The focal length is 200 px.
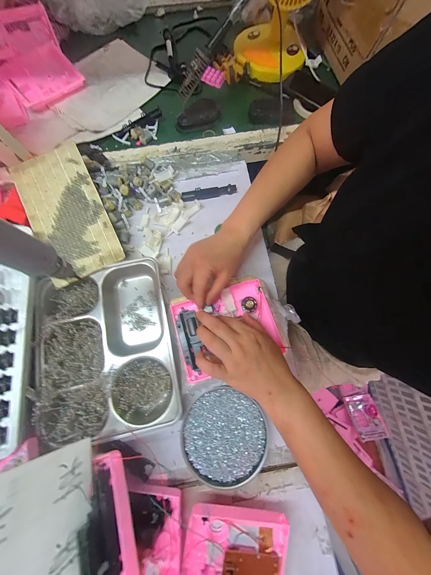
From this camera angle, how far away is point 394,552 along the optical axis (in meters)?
0.18

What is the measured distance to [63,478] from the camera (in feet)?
0.78

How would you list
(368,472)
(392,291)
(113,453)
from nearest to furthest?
(368,472) → (113,453) → (392,291)

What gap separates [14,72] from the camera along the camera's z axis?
0.48 metres

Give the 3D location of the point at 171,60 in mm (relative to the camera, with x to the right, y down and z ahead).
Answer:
(-116, -597, 518)

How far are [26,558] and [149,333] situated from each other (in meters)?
0.26

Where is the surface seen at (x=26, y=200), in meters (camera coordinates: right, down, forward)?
(-0.358, -0.164, 0.373)

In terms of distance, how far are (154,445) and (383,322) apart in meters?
0.44

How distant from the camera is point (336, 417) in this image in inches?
33.59

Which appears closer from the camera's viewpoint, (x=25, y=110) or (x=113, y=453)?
(x=113, y=453)

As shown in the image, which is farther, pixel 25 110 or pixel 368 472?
pixel 25 110

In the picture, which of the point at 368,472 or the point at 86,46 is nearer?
the point at 368,472

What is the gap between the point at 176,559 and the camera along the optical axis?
0.26 m

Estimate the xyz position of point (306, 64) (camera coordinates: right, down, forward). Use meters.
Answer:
(0.242, -0.590, 0.522)

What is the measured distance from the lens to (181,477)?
0.32 m

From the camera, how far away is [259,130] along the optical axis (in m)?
0.47

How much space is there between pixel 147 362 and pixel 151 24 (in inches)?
37.01

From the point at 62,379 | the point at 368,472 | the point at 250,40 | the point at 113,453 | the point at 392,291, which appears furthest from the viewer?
the point at 250,40

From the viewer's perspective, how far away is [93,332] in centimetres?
34.3

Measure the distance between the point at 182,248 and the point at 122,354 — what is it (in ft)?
0.75

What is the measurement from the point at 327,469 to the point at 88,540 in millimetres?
272

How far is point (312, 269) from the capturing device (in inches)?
16.96

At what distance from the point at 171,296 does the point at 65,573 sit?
0.34 m
